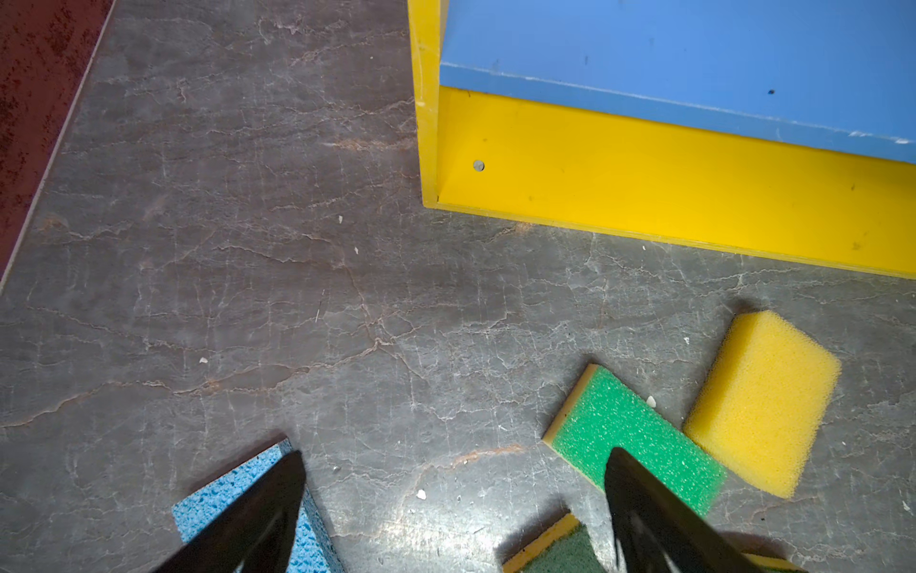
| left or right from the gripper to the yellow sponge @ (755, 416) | Right. |
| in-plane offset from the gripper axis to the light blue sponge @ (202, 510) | Left: 7 inches / down: 5 inches. |
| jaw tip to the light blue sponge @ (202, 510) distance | 9 inches. |
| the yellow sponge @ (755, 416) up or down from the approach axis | Down. |
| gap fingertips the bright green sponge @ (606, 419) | 7 inches. |
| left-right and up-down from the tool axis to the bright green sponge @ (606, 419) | Right: 4 inches / down: 4 inches. |
